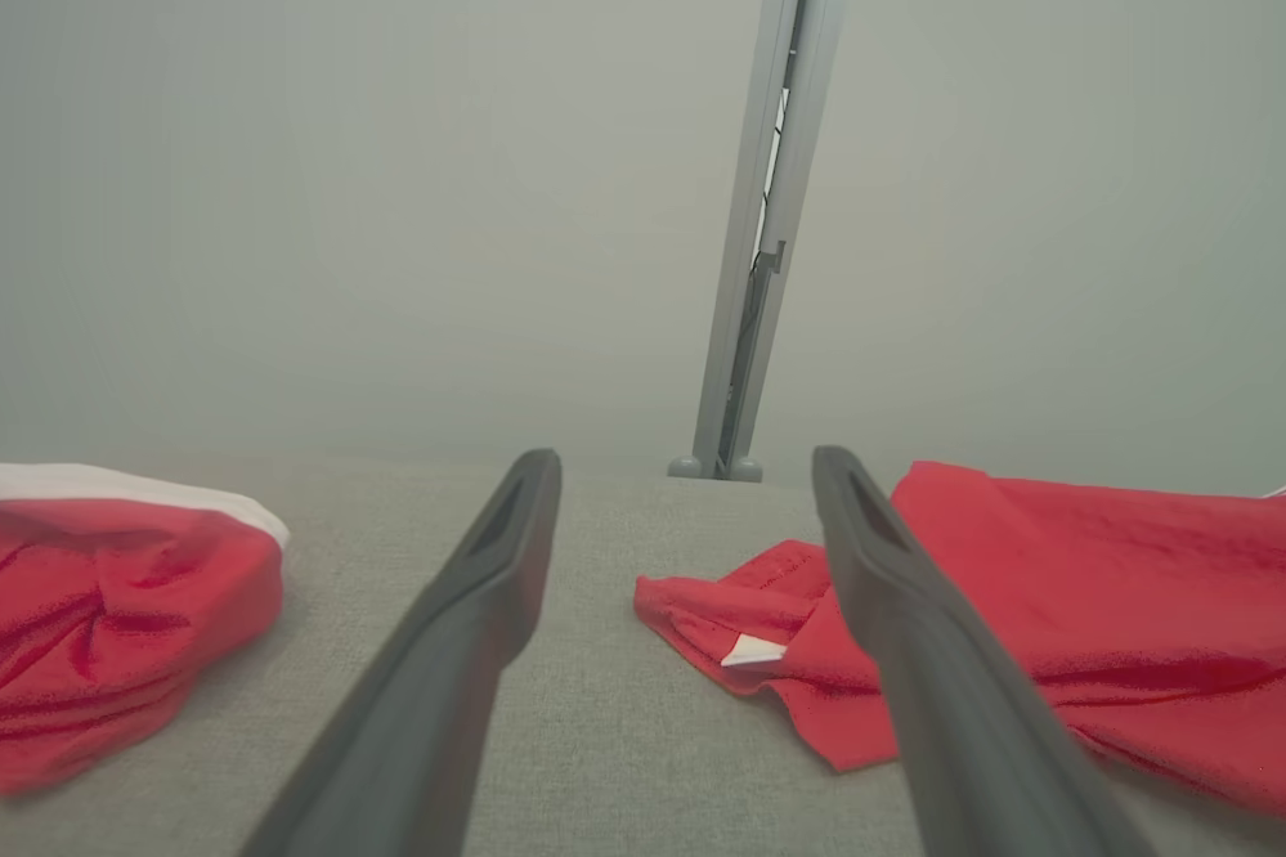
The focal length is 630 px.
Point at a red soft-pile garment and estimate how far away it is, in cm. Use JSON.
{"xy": [75, 578], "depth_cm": 20.5}
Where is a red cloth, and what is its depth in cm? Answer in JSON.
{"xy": [1266, 646], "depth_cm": 24.8}
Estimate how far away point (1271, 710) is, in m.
0.237
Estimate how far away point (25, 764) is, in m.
0.180
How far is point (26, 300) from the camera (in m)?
0.566
